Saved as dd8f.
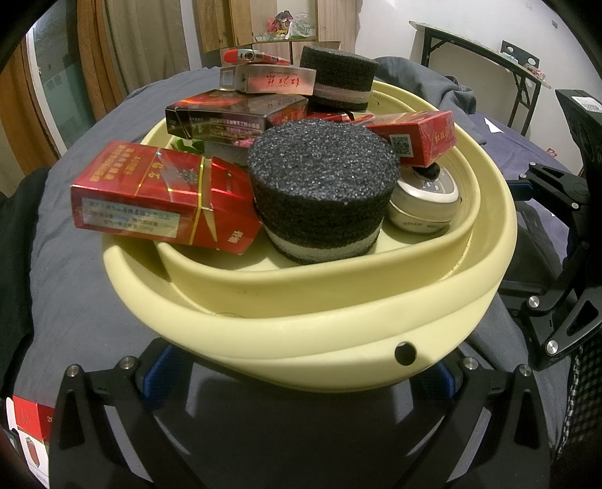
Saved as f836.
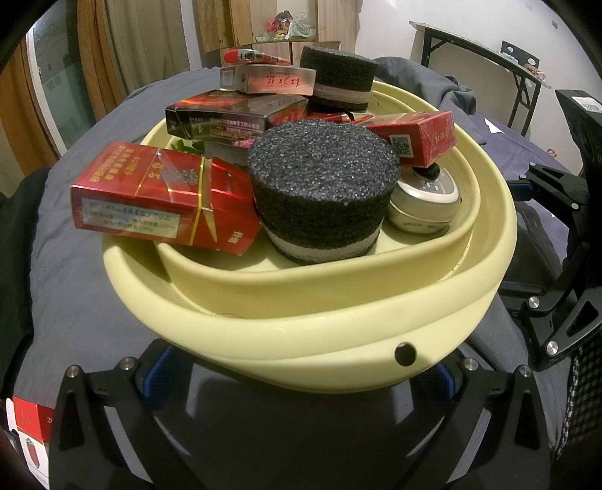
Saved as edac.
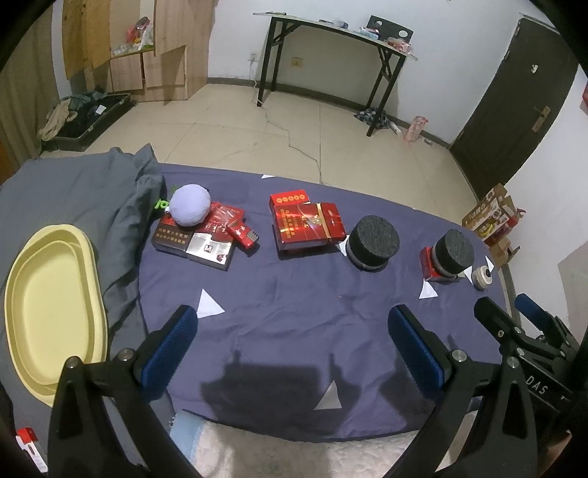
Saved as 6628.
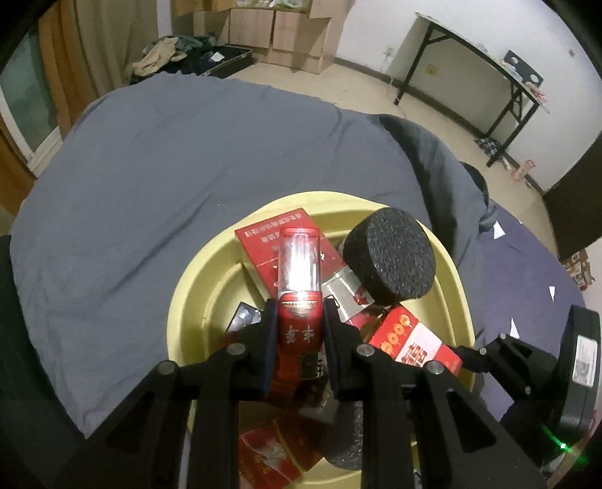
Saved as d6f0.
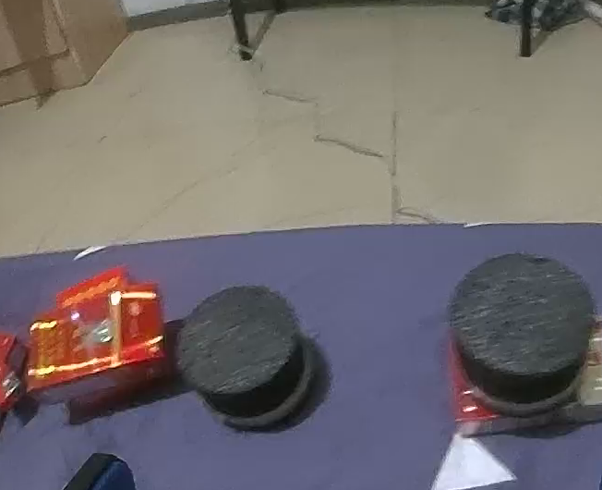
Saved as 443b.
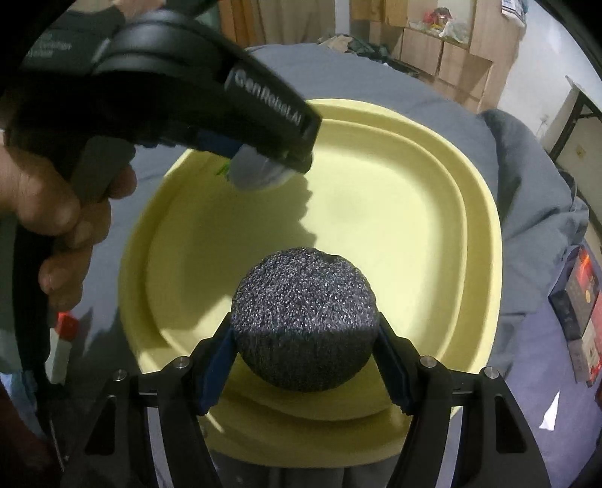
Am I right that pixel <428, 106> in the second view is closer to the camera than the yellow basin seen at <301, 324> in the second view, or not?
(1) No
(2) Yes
1
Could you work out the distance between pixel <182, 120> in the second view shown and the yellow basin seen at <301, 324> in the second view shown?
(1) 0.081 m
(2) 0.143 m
2
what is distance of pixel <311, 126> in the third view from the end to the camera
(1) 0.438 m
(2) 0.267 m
2
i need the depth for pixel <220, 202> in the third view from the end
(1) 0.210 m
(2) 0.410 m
1
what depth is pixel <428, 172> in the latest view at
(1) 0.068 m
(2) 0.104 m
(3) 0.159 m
3
